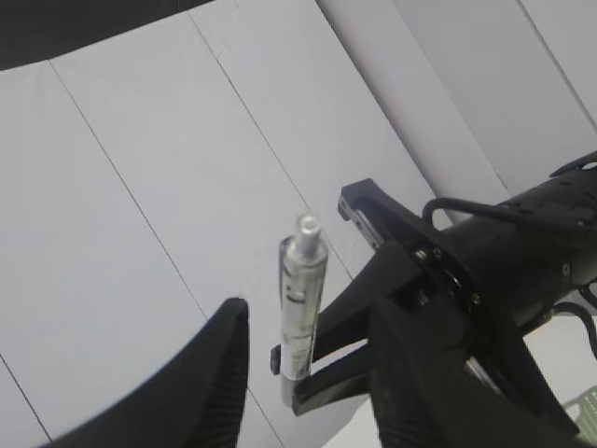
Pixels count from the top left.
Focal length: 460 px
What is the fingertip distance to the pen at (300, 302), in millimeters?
7 mm
